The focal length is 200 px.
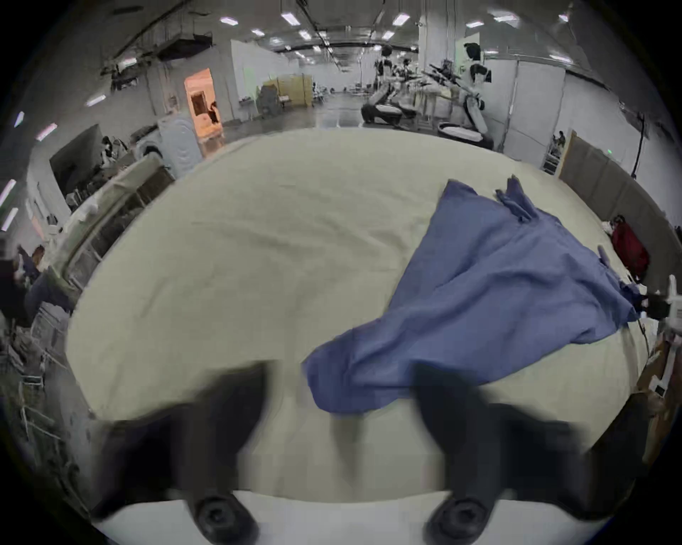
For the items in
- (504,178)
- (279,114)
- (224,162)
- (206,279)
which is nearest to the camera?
(206,279)

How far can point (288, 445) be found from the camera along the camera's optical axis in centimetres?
12.5

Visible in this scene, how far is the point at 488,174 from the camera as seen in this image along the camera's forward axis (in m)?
0.481

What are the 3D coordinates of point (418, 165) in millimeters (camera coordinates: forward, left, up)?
(466, -207, 288)

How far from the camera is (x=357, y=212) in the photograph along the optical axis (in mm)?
315

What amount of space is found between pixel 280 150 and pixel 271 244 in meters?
0.513

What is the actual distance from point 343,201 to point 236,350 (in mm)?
284

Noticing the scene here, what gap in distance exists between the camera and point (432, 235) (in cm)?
26.7

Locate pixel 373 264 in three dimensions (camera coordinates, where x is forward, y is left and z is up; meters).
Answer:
(0.243, -0.040, 0.011)

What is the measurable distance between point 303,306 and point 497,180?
65.3 centimetres

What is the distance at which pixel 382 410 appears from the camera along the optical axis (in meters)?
0.143

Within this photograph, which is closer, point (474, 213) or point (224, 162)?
point (474, 213)

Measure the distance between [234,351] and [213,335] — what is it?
1.41 inches

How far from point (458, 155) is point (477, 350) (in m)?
0.741

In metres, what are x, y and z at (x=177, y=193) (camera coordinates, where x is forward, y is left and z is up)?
(0.472, 0.525, 0.256)

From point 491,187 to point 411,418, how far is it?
0.557 m

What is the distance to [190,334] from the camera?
0.620ft

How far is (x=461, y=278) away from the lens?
0.671ft

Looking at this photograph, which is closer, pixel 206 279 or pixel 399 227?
pixel 206 279

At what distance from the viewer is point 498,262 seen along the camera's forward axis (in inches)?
8.27

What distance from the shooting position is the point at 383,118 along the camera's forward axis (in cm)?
273.5

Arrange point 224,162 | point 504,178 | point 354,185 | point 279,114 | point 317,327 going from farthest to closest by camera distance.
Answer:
point 279,114
point 224,162
point 504,178
point 354,185
point 317,327
